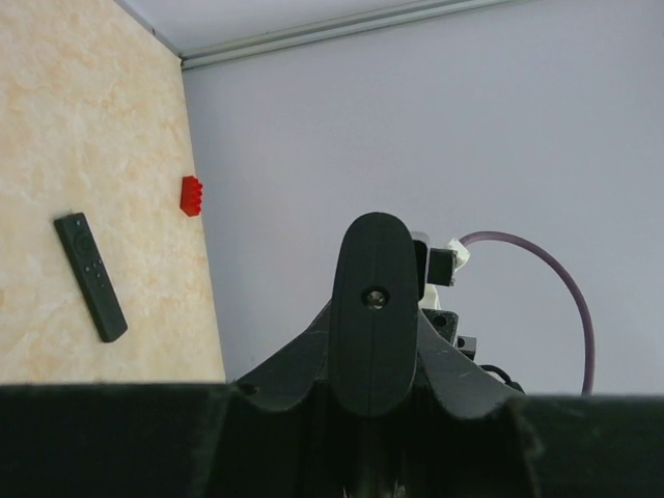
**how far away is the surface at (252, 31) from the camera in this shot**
Maybe 88 centimetres.

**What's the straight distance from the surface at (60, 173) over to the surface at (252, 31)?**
Just about 51 centimetres.

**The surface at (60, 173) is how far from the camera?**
Its depth is about 53 centimetres.

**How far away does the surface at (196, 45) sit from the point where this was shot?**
About 90 centimetres.

